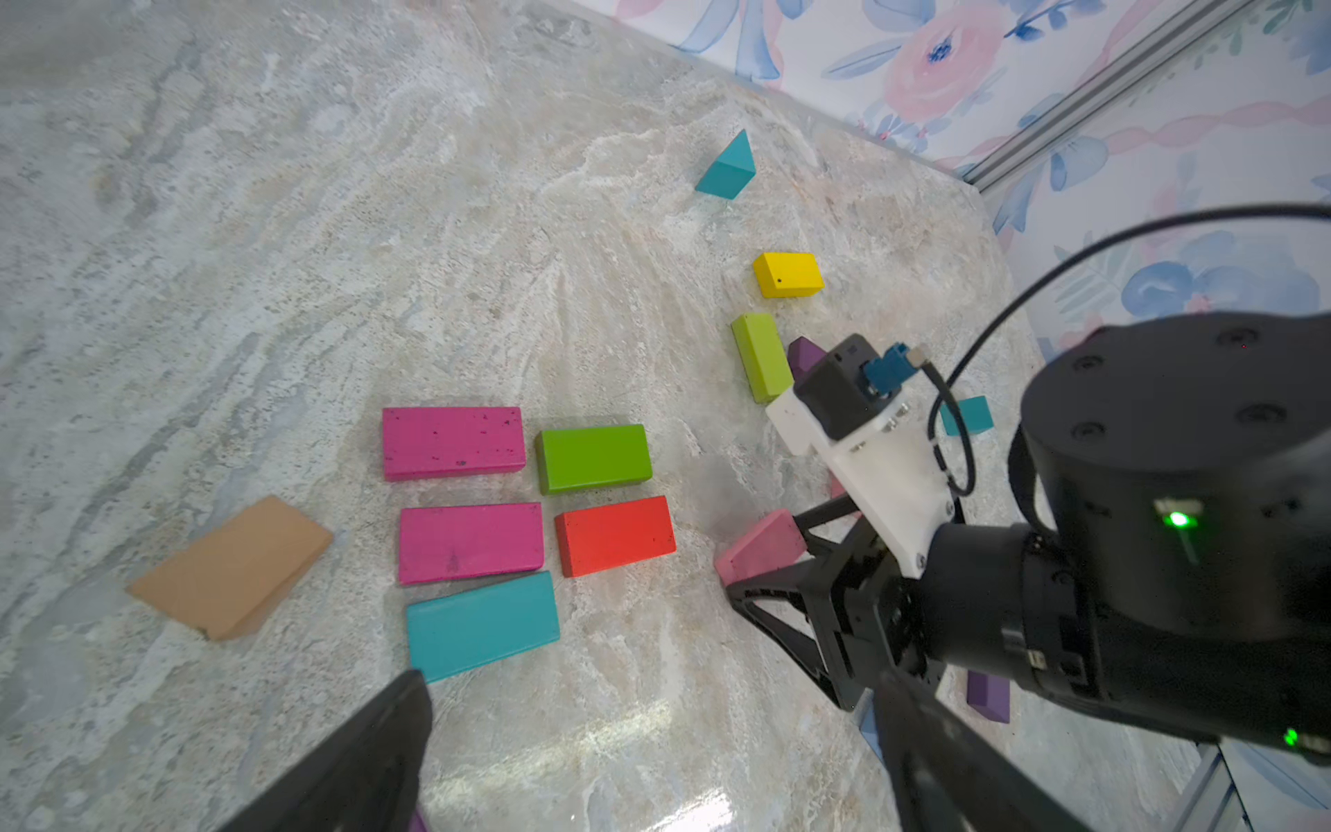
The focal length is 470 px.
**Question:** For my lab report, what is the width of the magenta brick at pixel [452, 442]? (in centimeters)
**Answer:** 3.0 cm

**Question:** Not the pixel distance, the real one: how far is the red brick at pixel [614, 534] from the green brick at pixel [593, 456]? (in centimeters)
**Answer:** 3.9 cm

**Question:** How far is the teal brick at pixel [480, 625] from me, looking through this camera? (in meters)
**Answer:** 0.198 m

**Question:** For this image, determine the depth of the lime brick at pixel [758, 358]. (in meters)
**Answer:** 0.328 m

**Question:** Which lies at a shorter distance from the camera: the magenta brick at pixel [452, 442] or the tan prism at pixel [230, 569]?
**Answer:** The tan prism

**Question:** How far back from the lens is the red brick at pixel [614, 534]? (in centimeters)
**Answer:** 23.8 cm

